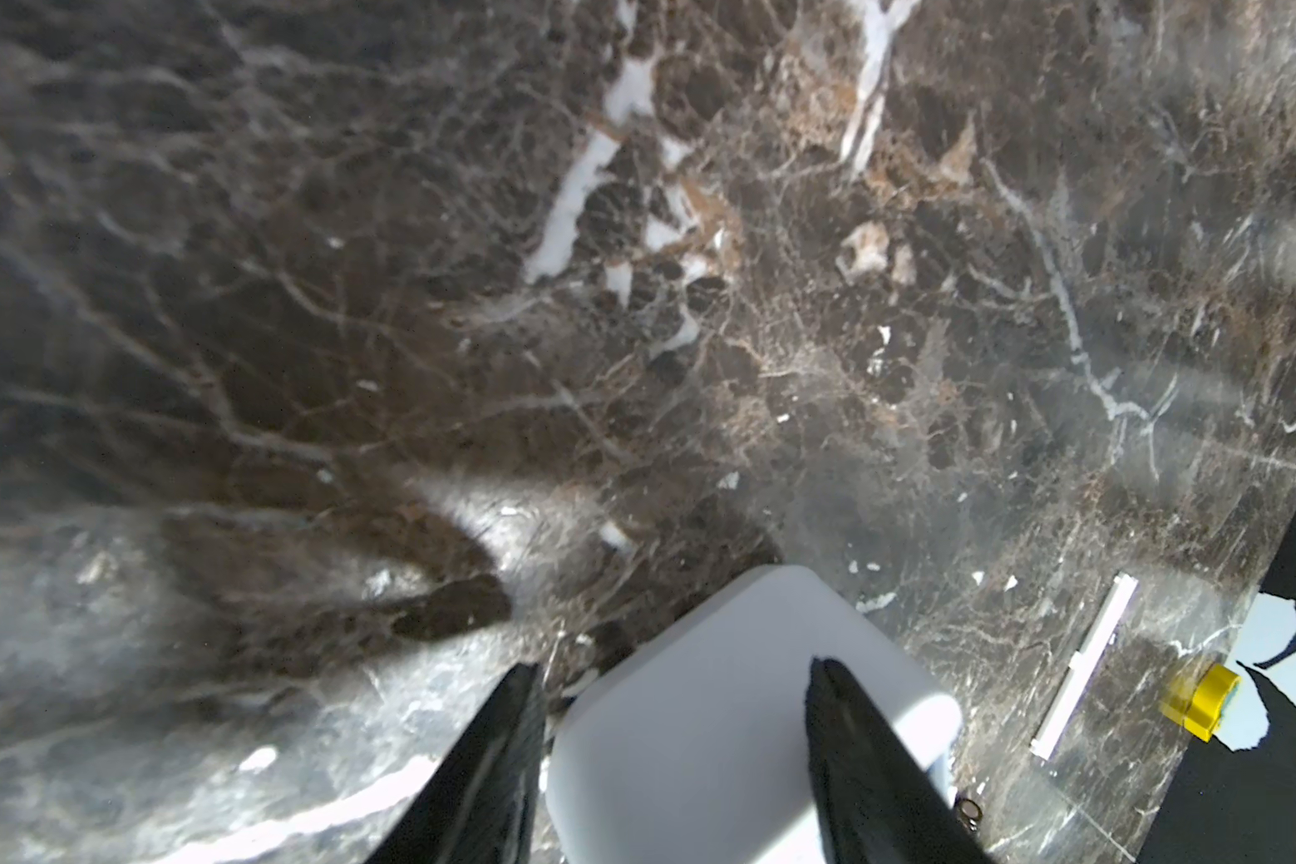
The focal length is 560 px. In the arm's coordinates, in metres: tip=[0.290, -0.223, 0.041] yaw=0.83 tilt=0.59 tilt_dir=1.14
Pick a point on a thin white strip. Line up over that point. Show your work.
Thin white strip: at (1082, 665)
Spot straight below the gripper: (599, 597)
Error right in the picture: about 0.256 m
Error up in the picture: about -0.140 m
Picture right, in the arm's axes = (cos(yaw), sin(yaw)) = (cos(0.83), sin(0.83)) = (0.675, 0.738)
Picture up, in the arm's axes = (-sin(yaw), cos(yaw)) = (-0.738, 0.675)
Move = error right * picture right + error up * picture up = 0.256 * (0.675, 0.738) + (-0.140) * (-0.738, 0.675) = (0.276, 0.094) m
Goal = tip + move = (0.290, -0.223) + (0.276, 0.094) = (0.566, -0.129) m
Length of the move = sqrt(0.276^2 + 0.094^2) = 0.292 m
Lined up before moving (within 0.02 m)? 0.292 >= 0.02, so no
